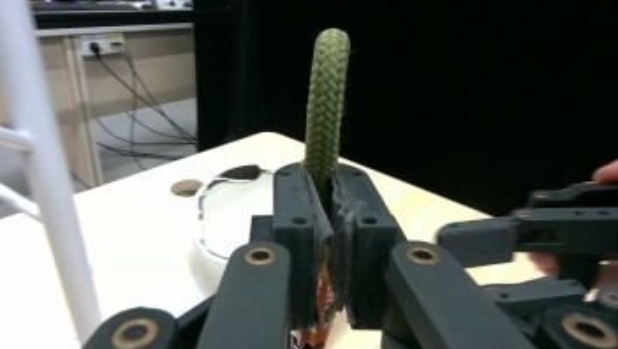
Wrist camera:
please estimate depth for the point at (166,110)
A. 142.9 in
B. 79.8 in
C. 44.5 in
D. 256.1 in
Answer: B
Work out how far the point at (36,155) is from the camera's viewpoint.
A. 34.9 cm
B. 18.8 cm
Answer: B
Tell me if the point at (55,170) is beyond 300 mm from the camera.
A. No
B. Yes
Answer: A
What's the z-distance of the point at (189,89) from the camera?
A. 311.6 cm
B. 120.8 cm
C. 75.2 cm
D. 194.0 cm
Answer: D
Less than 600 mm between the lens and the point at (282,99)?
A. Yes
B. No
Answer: B
